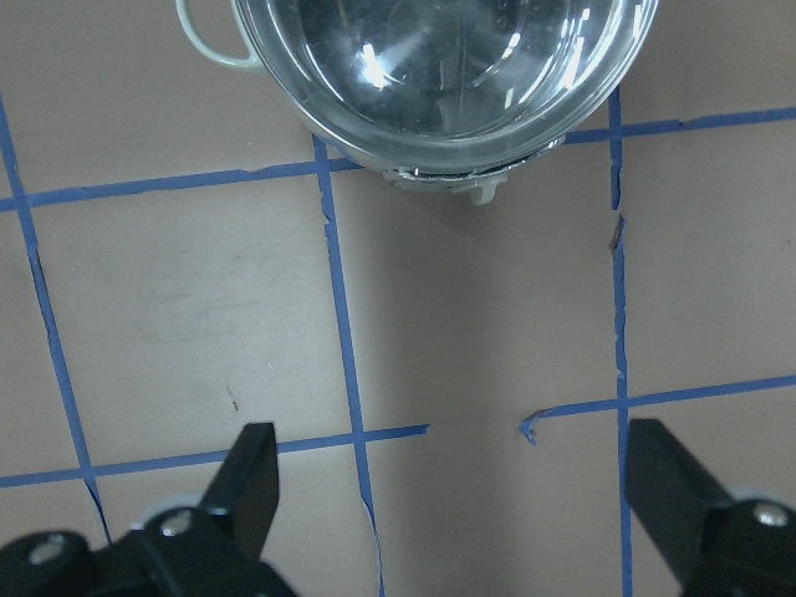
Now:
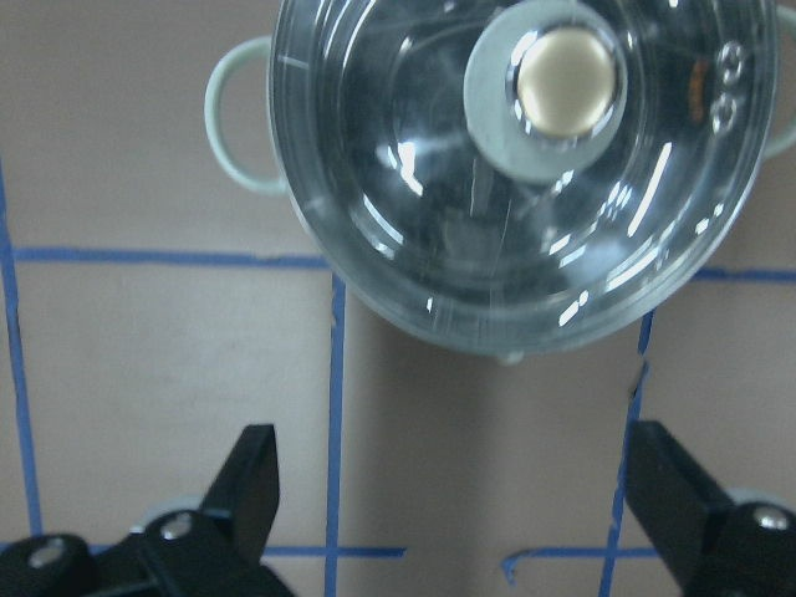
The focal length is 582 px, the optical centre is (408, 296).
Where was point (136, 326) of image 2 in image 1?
[147, 250]
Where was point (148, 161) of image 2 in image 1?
[134, 92]
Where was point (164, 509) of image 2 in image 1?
[200, 421]
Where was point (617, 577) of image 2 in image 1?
hidden
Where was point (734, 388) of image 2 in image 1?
[708, 226]
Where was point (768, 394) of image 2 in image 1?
[740, 227]
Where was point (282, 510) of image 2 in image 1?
[308, 407]
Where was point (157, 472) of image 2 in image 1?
[188, 387]
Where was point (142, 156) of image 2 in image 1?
[128, 88]
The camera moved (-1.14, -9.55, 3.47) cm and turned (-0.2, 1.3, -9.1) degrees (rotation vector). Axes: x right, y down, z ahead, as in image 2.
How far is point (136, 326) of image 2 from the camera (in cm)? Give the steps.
Match in image 1: (147, 250)
Lens distortion: small
Corrected for the turn = (147, 250) rotated by (0.2, -1.3, 9.1) degrees = (142, 205)
Shift in y = 205 - 326 = -121 px
Pixels from centre = 205 - 296 = -91 px
Depth = (focal length * move down - pixels from centre * move ahead) / shift = (582 * (-9.55) - (-91) * 3.47) / (-121) = (-5558.1 - (-315.77)) / (-121) = -5242.33 / (-121) = 43.3 cm
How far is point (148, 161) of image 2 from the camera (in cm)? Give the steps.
Match in image 1: (134, 92)
Lens distortion: small
Corrected for the turn = (134, 92) rotated by (0.2, -1.3, 9.1) degrees = (154, 45)
Shift in y = 45 - 161 = -116 px
Pixels from centre = 45 - 296 = -251 px
Depth = (focal length * move down - pixels from centre * move ahead) / shift = (582 * (-9.55) - (-251) * 3.47) / (-116) = (-5558.1 - (-870.97)) / (-116) = -4687.13 / (-116) = 40.4 cm
